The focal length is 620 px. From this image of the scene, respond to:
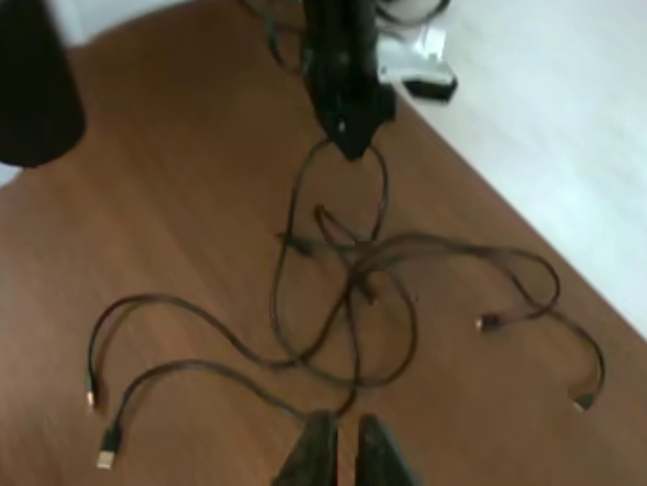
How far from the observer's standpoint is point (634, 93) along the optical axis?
0.640 m

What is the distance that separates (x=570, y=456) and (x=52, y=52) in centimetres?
61.5

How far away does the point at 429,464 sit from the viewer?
0.623 m

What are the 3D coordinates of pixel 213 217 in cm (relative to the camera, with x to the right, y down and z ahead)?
(-13.3, -3.2, 75.4)

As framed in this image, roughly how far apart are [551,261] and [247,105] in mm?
472

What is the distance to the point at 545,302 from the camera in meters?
0.765

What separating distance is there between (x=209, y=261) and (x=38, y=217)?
19.9cm

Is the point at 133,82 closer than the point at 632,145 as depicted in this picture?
No

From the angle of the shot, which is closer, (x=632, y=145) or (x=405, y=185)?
(x=632, y=145)

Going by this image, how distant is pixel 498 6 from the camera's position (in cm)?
73.8

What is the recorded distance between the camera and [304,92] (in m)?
0.918

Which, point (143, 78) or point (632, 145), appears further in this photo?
point (143, 78)

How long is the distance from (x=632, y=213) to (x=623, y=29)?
0.211 meters

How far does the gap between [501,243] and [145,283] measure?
45.2 centimetres

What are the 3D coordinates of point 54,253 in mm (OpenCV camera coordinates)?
(-295, 11, 688)

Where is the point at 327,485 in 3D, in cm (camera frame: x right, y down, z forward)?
(0.1, 2.7, 7.1)

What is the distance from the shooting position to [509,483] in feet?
2.049

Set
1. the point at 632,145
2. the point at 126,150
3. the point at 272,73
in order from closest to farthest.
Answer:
the point at 632,145 < the point at 126,150 < the point at 272,73

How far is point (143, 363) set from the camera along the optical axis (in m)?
0.634

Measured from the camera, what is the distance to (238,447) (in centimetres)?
60.2

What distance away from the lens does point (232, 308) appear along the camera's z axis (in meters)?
0.687

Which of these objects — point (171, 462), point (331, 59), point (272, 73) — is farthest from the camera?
point (272, 73)

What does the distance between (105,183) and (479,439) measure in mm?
522
